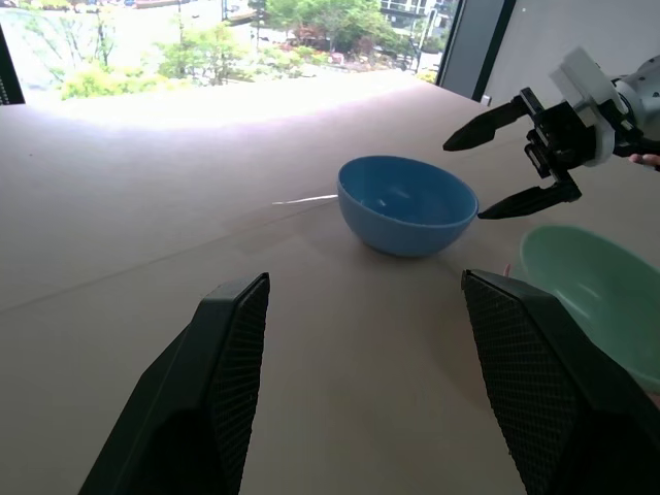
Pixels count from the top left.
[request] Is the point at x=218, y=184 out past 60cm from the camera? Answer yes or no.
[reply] No.
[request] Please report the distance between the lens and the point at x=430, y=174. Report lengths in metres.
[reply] 0.397m.
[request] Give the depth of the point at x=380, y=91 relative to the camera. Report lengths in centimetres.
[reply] 80.6cm.
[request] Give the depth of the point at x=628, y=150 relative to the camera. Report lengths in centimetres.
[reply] 32.3cm.
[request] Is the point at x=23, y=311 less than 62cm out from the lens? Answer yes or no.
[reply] Yes.
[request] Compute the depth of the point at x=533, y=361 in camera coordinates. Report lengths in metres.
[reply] 0.069m.
